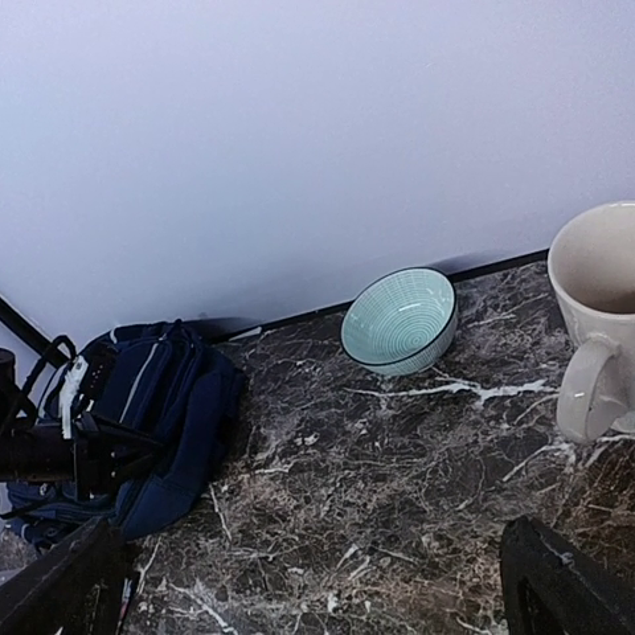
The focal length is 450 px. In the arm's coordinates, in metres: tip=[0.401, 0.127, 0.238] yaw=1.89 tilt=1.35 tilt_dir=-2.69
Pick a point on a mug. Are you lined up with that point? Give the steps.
Mug: at (621, 318)
Where the gripper would land if lowered straight down: below the picture
Error right in the picture ≈ 0.117 m
Error up in the picture ≈ 0.100 m
Picture right, in the arm's axes = (cos(yaw), sin(yaw)) = (cos(1.89), sin(1.89)) = (-0.314, 0.949)
Picture up, in the arm's axes = (-sin(yaw), cos(yaw)) = (-0.949, -0.314)
Move = error right · picture right + error up · picture up = 0.117 · (-0.314, 0.949) + 0.100 · (-0.949, -0.314) = (-0.132, 0.080) m
Target = tip + move = (0.401, 0.127) + (-0.132, 0.080) = (0.269, 0.207) m
Length of the move = √((-0.132)² + 0.080²) = 0.154 m
Lined up (within 0.02 m)? 0.154 ≥ 0.02, so no
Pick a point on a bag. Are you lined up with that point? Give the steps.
Bag: at (164, 409)
Where the gripper would land if lowered straight down: below the picture
Error right in the picture ≈ -0.294 m
Error up in the picture ≈ 0.268 m
Picture right, in the arm's axes = (cos(yaw), sin(yaw)) = (cos(1.89), sin(1.89)) = (-0.314, 0.949)
Picture up, in the arm's axes = (-sin(yaw), cos(yaw)) = (-0.949, -0.314)
Move = error right · picture right + error up · picture up = -0.294 · (-0.314, 0.949) + 0.268 · (-0.949, -0.314) = (-0.162, -0.363) m
Target = tip + move = (0.401, 0.127) + (-0.162, -0.363) = (0.239, -0.236) m
Length of the move = √((-0.162)² + (-0.363)²) = 0.398 m
Lined up (within 0.02 m)? 0.398 ≥ 0.02, so no
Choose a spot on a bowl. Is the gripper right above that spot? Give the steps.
Bowl: at (398, 320)
Where the gripper would land if lowered straight down: below the picture
Error right in the picture ≈ -0.020 m
Error up in the picture ≈ 0.286 m
Picture right, in the arm's axes = (cos(yaw), sin(yaw)) = (cos(1.89), sin(1.89)) = (-0.314, 0.949)
Picture up, in the arm's axes = (-sin(yaw), cos(yaw)) = (-0.949, -0.314)
Move = error right · picture right + error up · picture up = -0.020 · (-0.314, 0.949) + 0.286 · (-0.949, -0.314) = (-0.265, -0.109) m
Target = tip + move = (0.401, 0.127) + (-0.265, -0.109) = (0.136, 0.018) m
Length of the move = √((-0.265)² + (-0.109)²) = 0.287 m
Lined up (within 0.02 m)? 0.287 ≥ 0.02, so no
